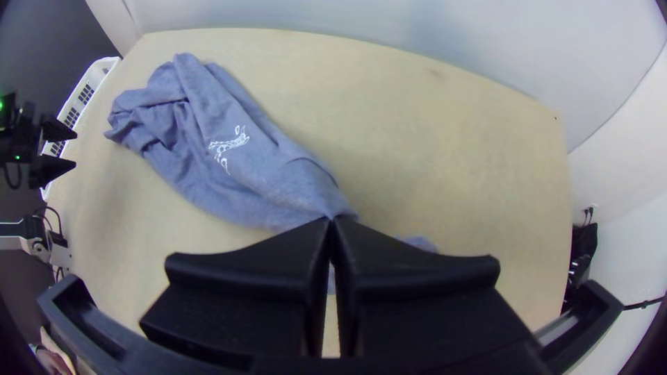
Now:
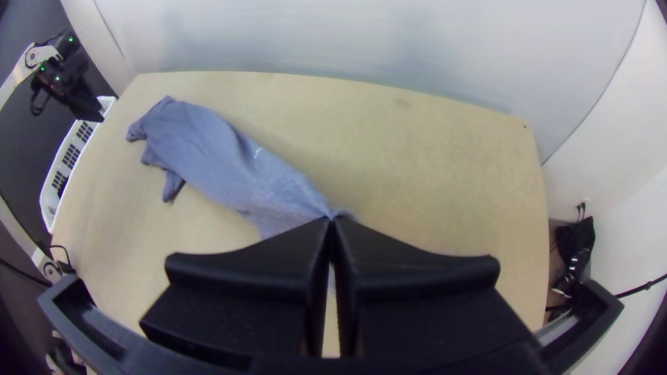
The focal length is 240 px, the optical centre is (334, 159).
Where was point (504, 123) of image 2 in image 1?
[535, 111]
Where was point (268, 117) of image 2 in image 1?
[285, 76]
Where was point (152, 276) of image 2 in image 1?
[143, 249]
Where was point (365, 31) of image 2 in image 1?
out of view
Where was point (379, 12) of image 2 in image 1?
out of view
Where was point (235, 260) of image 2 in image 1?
on the gripper
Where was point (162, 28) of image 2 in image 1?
out of view
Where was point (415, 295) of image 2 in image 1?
on the gripper
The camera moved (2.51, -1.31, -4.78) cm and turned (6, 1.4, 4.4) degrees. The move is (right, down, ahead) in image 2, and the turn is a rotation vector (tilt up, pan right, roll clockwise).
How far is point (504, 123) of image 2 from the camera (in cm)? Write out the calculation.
Same point in image 1: (535, 111)
Lens distortion: too large to triangulate
Depth ≈ 40.2 cm
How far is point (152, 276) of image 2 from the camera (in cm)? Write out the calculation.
Same point in image 1: (143, 249)
Lens distortion: too large to triangulate
Depth ≈ 28.3 cm
